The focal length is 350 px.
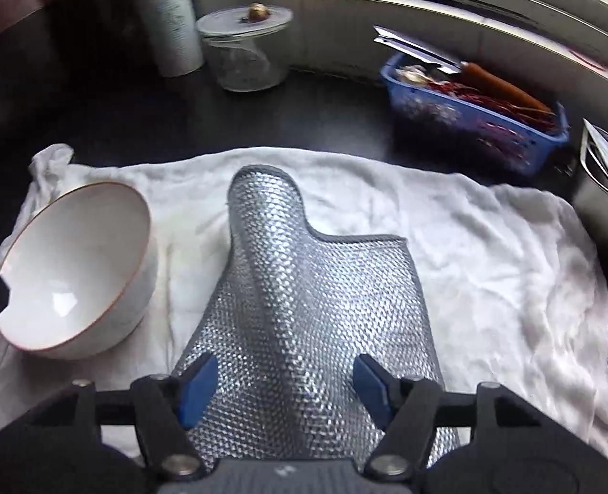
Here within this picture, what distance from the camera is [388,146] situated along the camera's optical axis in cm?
29.6

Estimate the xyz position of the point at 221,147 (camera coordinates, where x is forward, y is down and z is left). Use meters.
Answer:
(0.311, -0.091, 0.074)

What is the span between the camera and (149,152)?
319mm

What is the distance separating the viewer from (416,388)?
0.085 meters

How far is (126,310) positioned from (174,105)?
0.304 meters

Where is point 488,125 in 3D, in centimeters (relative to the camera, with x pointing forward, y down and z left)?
(24.4, -9.9, -14.6)

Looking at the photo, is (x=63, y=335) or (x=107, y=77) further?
(x=107, y=77)

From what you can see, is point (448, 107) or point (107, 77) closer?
point (448, 107)

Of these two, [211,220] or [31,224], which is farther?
[211,220]

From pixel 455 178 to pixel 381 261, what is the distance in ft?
0.360

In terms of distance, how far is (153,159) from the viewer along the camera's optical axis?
0.311m

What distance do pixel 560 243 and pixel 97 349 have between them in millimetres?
301

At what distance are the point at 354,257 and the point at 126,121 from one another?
33.2cm

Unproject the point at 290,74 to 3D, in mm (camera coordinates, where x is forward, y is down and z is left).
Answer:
(397, -210, 14)

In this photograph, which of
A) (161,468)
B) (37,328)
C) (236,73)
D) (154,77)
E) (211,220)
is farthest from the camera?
(154,77)

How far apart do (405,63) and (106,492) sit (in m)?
0.357

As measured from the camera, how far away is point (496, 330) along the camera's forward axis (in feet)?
0.604

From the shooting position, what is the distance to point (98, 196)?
19.8cm

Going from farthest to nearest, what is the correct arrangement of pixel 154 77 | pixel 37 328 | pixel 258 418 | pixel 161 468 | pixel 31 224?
pixel 154 77 > pixel 31 224 > pixel 37 328 > pixel 258 418 > pixel 161 468

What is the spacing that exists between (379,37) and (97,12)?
443mm

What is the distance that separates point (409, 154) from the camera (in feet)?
0.945

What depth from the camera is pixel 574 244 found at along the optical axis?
20.7 centimetres

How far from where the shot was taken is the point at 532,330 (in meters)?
0.179
